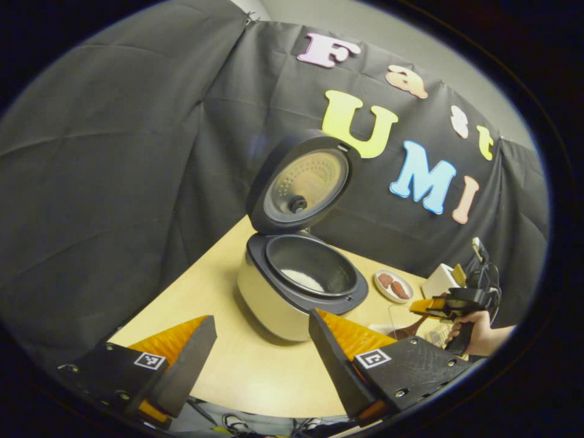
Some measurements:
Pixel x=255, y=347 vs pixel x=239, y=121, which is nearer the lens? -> Pixel x=255, y=347
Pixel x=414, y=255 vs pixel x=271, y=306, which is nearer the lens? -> Pixel x=271, y=306
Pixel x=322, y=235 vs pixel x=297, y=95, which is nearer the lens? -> Pixel x=297, y=95
